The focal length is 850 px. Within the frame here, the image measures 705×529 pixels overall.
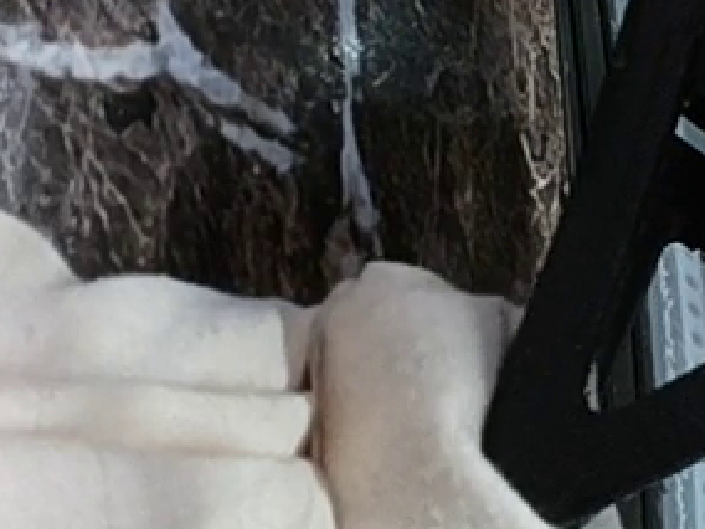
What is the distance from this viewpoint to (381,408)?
0.095 m

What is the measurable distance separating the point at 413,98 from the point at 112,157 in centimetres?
7.3

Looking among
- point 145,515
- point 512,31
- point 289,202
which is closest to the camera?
point 145,515

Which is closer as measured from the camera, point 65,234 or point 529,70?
point 65,234

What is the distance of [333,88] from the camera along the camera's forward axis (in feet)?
0.441

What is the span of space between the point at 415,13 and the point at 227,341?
0.306 feet

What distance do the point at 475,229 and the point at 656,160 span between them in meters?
0.074

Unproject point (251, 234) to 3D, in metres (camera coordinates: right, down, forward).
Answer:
(-0.013, -0.004, 0.114)

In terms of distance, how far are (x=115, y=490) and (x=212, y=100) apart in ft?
0.198

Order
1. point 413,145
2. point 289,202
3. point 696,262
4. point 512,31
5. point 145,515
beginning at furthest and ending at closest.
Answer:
point 696,262 → point 512,31 → point 413,145 → point 289,202 → point 145,515

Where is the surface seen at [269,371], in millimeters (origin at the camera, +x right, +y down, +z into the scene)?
(-9, 12, 95)

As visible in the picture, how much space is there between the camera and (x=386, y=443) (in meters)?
0.094

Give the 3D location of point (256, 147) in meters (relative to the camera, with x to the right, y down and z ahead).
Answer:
(-0.013, -0.016, 0.117)

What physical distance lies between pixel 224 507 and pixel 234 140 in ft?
0.177

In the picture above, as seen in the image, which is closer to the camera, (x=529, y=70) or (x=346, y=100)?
(x=346, y=100)

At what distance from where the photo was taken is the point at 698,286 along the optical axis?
30.4cm

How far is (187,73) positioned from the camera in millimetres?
107

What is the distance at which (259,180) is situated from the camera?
0.382 ft

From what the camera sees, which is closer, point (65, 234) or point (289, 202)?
point (65, 234)

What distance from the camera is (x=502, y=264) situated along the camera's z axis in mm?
176

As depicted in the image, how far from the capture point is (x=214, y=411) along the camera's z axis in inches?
3.23

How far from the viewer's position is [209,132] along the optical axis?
109 mm
